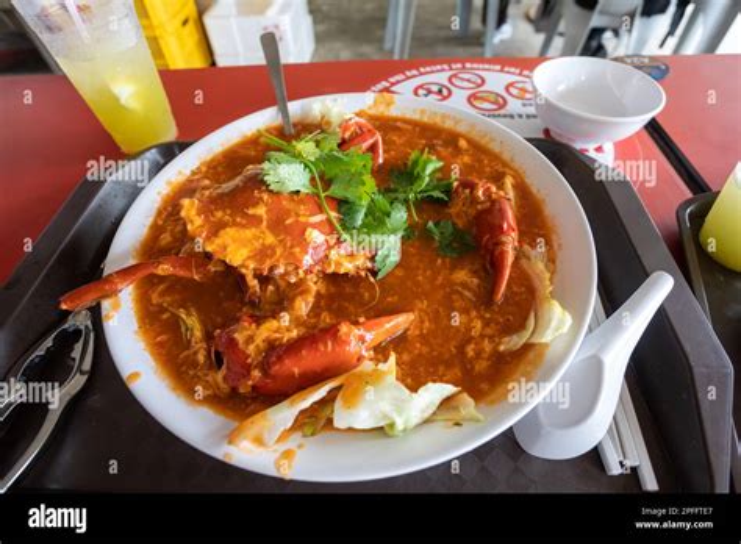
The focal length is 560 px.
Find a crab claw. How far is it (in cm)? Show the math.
Pixel: (307, 355)
Edges: (225, 377), (413, 319)
Size in pixels = √((413 − 225)² + (377 − 319)²) = 197 px
Actual size ≈ 10.9 cm
Depth = focal length × actual size / size in pixels = 560 × 10.9 / 197 = 31.0 cm
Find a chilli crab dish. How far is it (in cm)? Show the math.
Pixel: (343, 277)
Edges: (61, 300), (554, 263)
Size in pixels = √((554 − 61)² + (300 − 263)²) = 494 px
Actual size ≈ 31.5 cm
Depth = focal length × actual size / size in pixels = 560 × 31.5 / 494 = 35.7 cm
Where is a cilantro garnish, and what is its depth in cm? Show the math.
Pixel: (355, 191)
Edges: (263, 139), (457, 246)
Size in pixels = √((457 − 263)² + (246 − 139)²) = 222 px
Actual size ≈ 14.7 cm
Depth = focal length × actual size / size in pixels = 560 × 14.7 / 222 = 37.1 cm
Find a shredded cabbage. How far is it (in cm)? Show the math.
Pixel: (354, 405)
Edges: (232, 433), (457, 390)
Size in pixels = √((457 − 232)² + (433 − 390)²) = 229 px
Actual size ≈ 11.9 cm
Depth = focal length × actual size / size in pixels = 560 × 11.9 / 229 = 29.1 cm
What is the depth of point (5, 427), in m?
0.315
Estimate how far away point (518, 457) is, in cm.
31.3
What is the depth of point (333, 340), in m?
0.313
